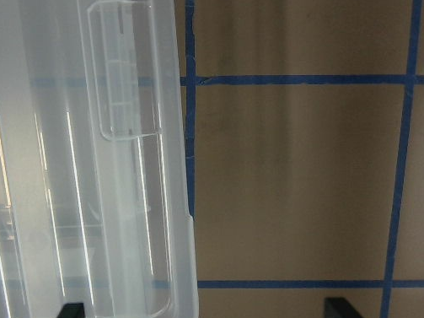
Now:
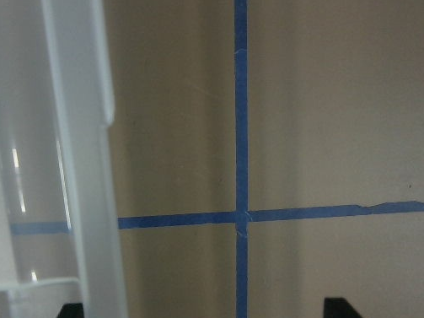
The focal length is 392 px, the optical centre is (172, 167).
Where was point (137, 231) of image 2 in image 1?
[327, 87]
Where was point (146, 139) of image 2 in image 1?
[342, 12]
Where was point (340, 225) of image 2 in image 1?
out of view
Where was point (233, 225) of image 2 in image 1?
[403, 86]
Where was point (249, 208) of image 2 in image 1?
[417, 73]
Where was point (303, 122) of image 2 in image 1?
out of view
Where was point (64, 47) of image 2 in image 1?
out of view
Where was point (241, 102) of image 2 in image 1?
out of view
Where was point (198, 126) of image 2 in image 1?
[383, 2]
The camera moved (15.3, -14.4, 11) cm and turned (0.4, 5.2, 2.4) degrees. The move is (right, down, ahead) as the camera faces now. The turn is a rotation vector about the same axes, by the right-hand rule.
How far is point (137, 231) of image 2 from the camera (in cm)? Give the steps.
Match in image 1: (327, 87)
Lens distortion: small
Corrected for the turn = (327, 87) rotated by (-0.4, -5.2, -2.4) degrees = (284, 87)
Parallax in x = 284 - 137 = 147 px
Pixels from centre = 284 - 172 = 112 px
Depth = (focal length * move right - pixels from centre * move ahead) / parallax = (392 * 15.3 - 112 * 11) / 147 = (5997.6 - 1232) / 147 = 4765.6 / 147 = 32.4 cm
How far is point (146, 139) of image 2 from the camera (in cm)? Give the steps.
Match in image 1: (342, 12)
Lens distortion: small
Corrected for the turn = (342, 12) rotated by (-0.4, -5.2, -2.4) degrees = (295, 14)
Parallax in x = 295 - 146 = 149 px
Pixels from centre = 295 - 172 = 123 px
Depth = (focal length * move right - pixels from centre * move ahead) / parallax = (392 * 15.3 - 123 * 11) / 149 = (5997.6 - 1353) / 149 = 4644.6 / 149 = 31.2 cm
